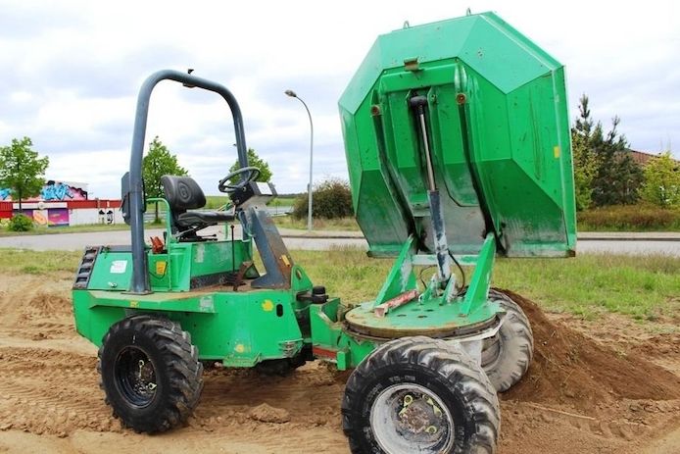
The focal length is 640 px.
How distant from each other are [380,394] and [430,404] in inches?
12.1

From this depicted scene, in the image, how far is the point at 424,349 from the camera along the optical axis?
12.7 feet

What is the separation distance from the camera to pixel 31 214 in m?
50.0

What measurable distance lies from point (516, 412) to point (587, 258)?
10.1 meters

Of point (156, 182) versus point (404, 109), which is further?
point (156, 182)

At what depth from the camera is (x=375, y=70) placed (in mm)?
4742

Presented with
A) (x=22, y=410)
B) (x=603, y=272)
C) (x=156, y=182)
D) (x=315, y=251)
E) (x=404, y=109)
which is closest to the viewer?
(x=404, y=109)

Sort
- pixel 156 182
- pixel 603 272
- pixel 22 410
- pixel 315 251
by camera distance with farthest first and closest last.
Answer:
pixel 156 182, pixel 315 251, pixel 603 272, pixel 22 410

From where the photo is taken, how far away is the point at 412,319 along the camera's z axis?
449 cm

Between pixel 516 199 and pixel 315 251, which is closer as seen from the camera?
pixel 516 199

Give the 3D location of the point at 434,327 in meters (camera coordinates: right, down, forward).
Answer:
(0.62, 0.66, 4.23)

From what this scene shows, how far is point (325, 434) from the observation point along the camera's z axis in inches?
189

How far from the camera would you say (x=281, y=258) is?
5496mm

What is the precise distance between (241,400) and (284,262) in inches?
53.4

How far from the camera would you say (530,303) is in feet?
23.3

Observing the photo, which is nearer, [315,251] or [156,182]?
[315,251]

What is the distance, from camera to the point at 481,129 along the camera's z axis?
4.43m

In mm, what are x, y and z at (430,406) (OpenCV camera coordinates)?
(551, 1091, 3922)

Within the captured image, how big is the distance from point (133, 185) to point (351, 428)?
2639 mm

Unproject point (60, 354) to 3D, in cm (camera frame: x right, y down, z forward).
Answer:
(-328, 150, 757)

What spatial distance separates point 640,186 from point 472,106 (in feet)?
116

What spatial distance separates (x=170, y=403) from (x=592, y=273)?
9.30 metres

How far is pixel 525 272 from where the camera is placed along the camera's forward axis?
40.5 ft
